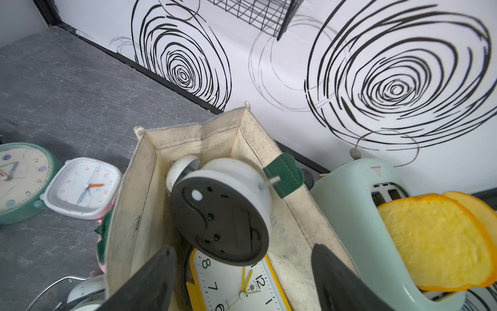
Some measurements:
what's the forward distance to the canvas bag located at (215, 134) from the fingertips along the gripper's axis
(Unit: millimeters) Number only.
129

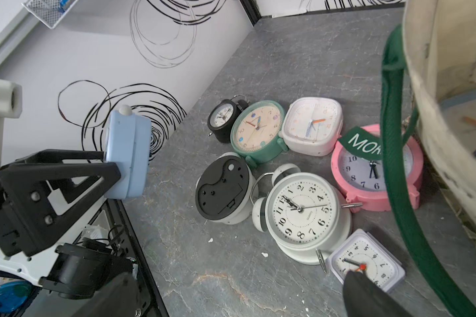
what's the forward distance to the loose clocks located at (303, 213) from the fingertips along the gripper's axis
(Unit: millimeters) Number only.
178

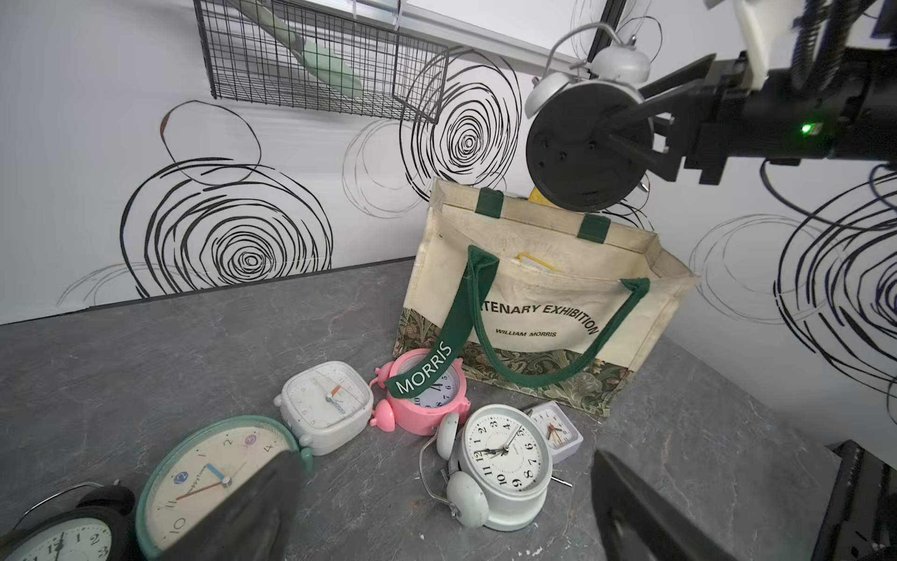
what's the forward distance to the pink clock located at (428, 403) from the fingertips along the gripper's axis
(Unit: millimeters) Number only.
232

